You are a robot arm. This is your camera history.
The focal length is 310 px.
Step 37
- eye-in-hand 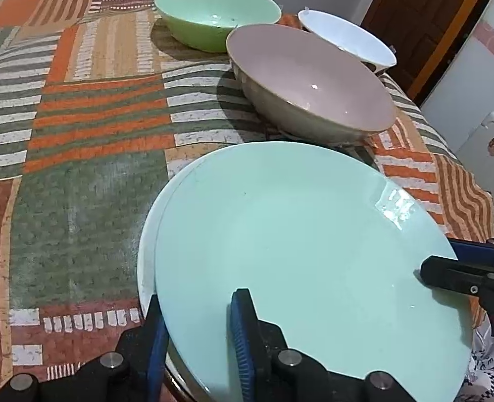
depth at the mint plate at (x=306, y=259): 0.152 m.
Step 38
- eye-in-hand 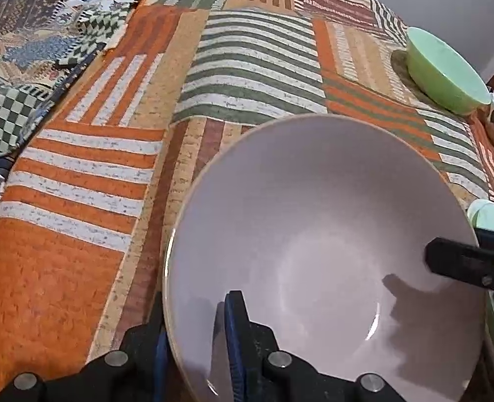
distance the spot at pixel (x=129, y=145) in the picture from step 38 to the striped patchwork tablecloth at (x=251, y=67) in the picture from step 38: 0.121 m.
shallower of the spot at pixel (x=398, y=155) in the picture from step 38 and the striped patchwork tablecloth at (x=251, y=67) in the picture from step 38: The spot at pixel (x=398, y=155) in the picture from step 38.
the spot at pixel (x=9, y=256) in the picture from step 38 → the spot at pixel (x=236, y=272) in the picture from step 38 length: 0.124 m.
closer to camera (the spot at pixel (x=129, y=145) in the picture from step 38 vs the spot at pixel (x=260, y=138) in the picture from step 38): The spot at pixel (x=260, y=138) in the picture from step 38.
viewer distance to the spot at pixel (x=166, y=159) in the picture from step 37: 0.207 m.
